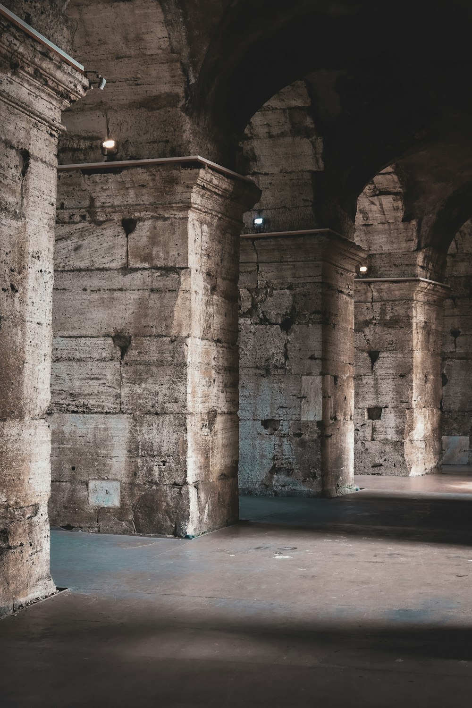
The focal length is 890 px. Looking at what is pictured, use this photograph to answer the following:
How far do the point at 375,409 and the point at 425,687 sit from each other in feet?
30.7

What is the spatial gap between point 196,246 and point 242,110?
4.84ft

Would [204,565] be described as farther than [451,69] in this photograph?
No

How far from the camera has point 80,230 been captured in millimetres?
7129

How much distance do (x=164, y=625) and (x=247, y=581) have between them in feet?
3.53

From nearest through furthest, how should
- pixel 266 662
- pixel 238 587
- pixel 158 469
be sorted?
pixel 266 662 → pixel 238 587 → pixel 158 469

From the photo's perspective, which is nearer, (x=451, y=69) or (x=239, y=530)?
(x=239, y=530)

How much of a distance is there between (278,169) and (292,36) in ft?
7.46

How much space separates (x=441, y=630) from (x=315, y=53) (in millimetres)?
5454

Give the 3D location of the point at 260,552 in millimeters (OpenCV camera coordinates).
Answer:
(170, 1361, 6094)

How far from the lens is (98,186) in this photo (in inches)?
277

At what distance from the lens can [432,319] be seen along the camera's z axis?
13.1 meters

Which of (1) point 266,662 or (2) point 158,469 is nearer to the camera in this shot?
(1) point 266,662

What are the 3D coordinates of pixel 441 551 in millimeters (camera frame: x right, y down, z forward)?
(1430, 1377, 6211)

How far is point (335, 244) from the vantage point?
31.7 feet

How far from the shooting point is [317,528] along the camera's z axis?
728cm

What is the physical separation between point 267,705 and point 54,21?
3521 mm

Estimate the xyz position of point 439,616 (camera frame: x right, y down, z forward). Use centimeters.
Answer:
(100, 128, 436)

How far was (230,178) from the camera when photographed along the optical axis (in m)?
7.22

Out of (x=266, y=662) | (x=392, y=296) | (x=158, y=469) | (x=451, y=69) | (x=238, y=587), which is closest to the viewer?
(x=266, y=662)

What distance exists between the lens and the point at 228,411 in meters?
7.52

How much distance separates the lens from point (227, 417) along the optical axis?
24.6 feet

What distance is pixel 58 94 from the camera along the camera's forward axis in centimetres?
469
